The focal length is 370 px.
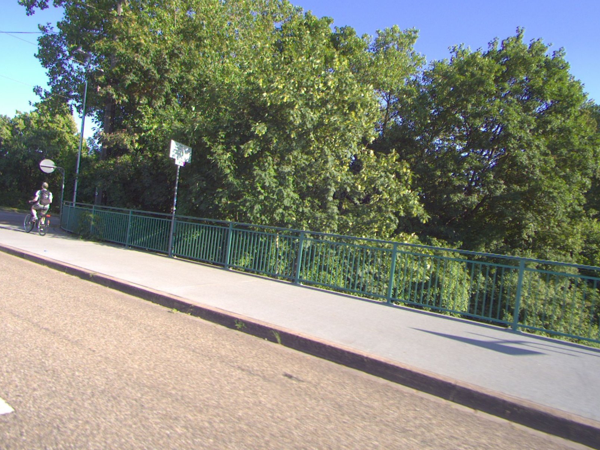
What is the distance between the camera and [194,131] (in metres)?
11.4

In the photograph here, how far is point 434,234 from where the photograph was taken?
2298 centimetres

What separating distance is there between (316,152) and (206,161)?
3.82m

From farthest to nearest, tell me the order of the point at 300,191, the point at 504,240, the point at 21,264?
the point at 504,240, the point at 300,191, the point at 21,264

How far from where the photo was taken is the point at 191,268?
1002 cm

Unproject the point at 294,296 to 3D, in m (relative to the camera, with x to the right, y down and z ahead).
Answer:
(-0.10, 1.44, 7.73)

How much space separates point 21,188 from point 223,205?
44165 millimetres

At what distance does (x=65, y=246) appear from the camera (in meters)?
11.6

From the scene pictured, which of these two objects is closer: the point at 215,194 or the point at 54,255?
the point at 54,255

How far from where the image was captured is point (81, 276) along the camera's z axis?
25.6 ft

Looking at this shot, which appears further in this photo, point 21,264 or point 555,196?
point 555,196

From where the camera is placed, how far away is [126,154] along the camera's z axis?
18.4 meters

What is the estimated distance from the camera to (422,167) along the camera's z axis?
22955 millimetres

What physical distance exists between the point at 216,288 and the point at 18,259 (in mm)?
5407

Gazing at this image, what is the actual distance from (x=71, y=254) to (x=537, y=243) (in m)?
23.3

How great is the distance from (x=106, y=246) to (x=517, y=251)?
20769 mm

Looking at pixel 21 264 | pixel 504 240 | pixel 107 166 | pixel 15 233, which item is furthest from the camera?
pixel 504 240

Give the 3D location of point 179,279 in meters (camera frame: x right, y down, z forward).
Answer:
(-2.64, 1.15, 8.15)

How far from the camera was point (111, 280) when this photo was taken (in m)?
7.29

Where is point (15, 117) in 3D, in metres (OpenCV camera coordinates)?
(-32.55, -11.87, 43.29)

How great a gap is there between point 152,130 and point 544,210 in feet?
74.2

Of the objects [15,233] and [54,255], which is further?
[15,233]

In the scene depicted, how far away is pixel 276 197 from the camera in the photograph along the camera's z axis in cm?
1040
